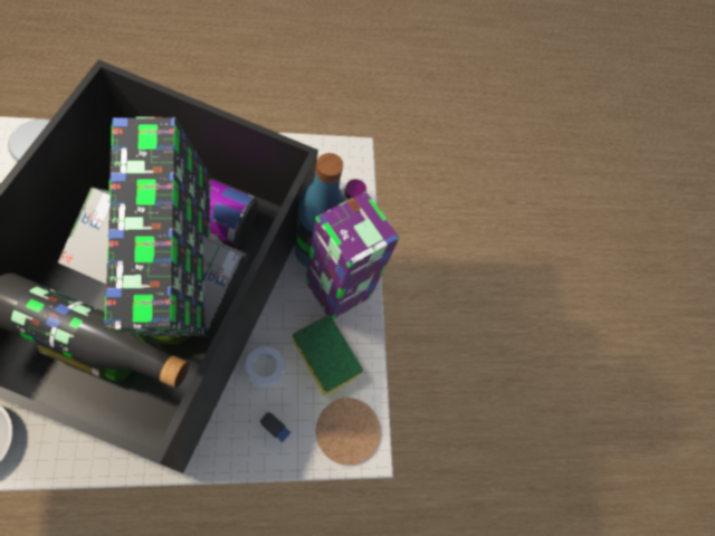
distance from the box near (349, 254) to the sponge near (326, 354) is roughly nineteen centimetres
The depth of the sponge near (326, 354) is seventy-five centimetres.
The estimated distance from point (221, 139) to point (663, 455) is one hundred seventy-one centimetres.
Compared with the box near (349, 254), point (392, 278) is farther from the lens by one hundred twenty-five centimetres.
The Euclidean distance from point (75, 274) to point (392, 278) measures one hundred twenty-one centimetres.
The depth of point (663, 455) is one hundred seventy-seven centimetres.
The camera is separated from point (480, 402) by one hundred seventy-five centimetres.
